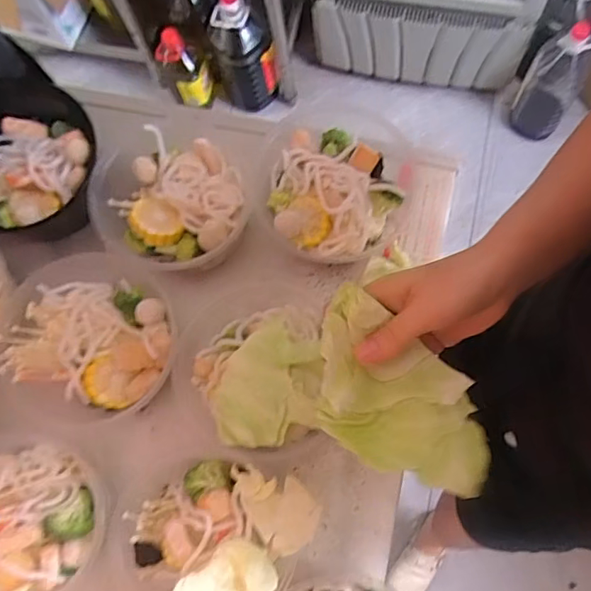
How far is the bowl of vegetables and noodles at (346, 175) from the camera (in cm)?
52.8
